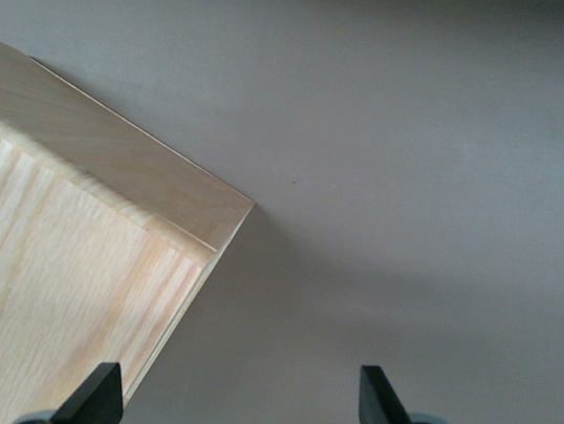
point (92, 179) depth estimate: 21.5 cm
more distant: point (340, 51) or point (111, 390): Point (340, 51)
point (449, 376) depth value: 51.7 cm
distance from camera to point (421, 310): 49.9 cm
